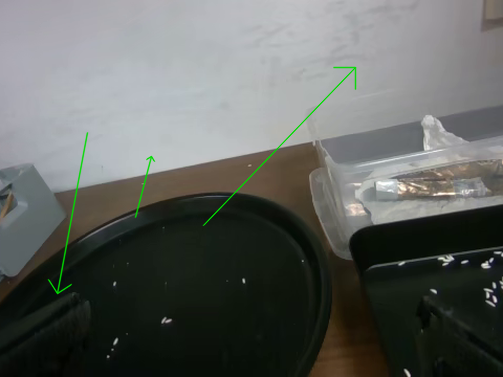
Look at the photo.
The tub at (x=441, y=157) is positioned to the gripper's right.
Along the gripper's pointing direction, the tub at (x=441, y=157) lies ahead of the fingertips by 8 inches.
